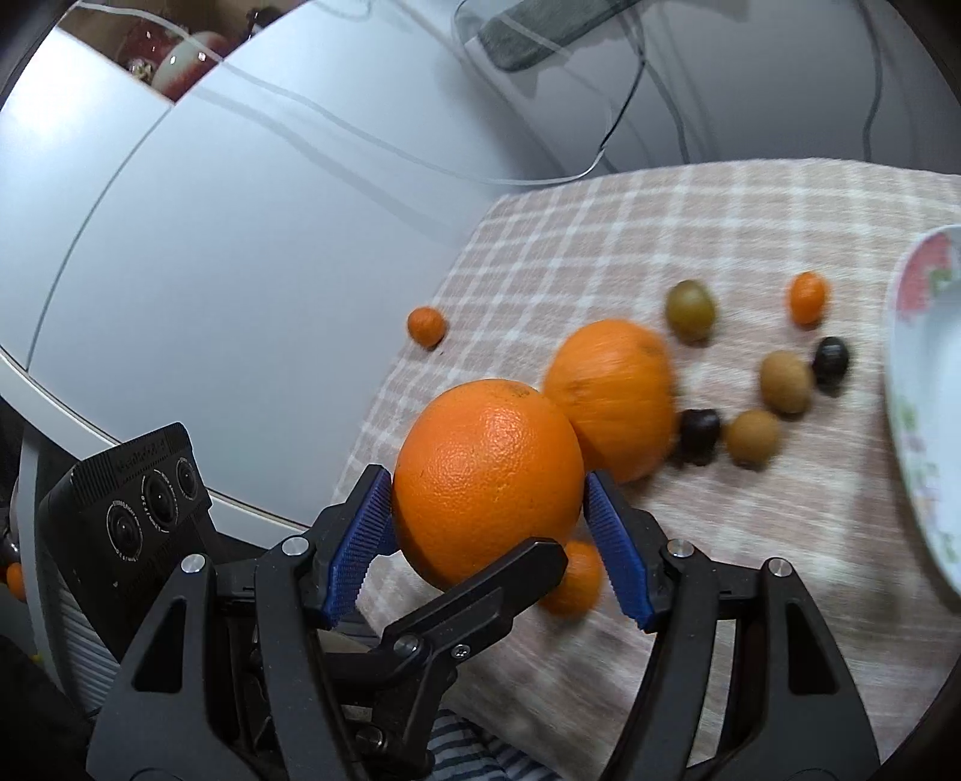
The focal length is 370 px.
Give your best guess for how wide the lone mandarin is. (Unit: cm) Tell me briefly. Answer: 4.2 cm wide.
Compute the depth of the large orange in camera coordinates. (Unit: cm) Answer in a sentence. Answer: It's 10.1 cm away.
how far away is the large orange seen at (486, 474) from the lone mandarin seen at (426, 327)
(Unit: cm) Tell me briefly. Answer: ~26.7 cm
Straight-line distance, the greenish fruit seen at (691, 309) to the dark fruit seen at (699, 432), in cm? Tell me briefly. Answer: Estimated: 6.4 cm.
